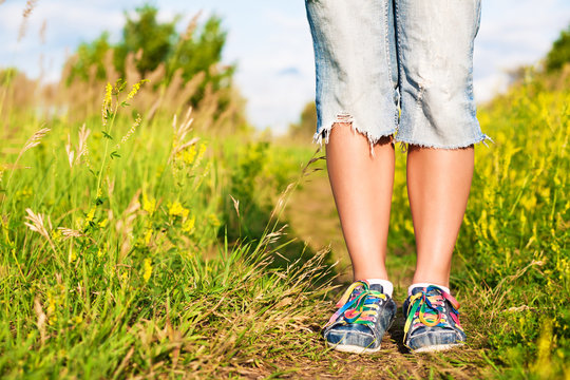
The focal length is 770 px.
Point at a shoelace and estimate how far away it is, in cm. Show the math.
Location: (358, 305)
Edges: (323, 327), (381, 292)
Size in the image = sqrt((381 - 323)**2 + (327 - 292)**2) = 68 px
Actual size ~ 10.8 cm
Distance = focal length * actual size / size in the image = 770 * 10.8 / 68 = 122.3 cm
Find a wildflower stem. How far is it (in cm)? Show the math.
Location: (107, 147)
Edges: (96, 196), (117, 94)
Size in the image = sqrt((117 - 96)**2 + (196 - 94)**2) = 104 px
Actual size ~ 16.1 cm
Distance = focal length * actual size / size in the image = 770 * 16.1 / 104 = 119.2 cm
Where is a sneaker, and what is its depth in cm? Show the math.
Location: (360, 319)
Edges: (338, 349), (382, 288)
Size in the image = sqrt((382 - 338)**2 + (349 - 288)**2) = 75 px
Actual size ~ 12.0 cm
Distance = focal length * actual size / size in the image = 770 * 12.0 / 75 = 123.2 cm
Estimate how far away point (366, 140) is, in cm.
127.8
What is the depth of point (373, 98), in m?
1.266
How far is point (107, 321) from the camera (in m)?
1.045
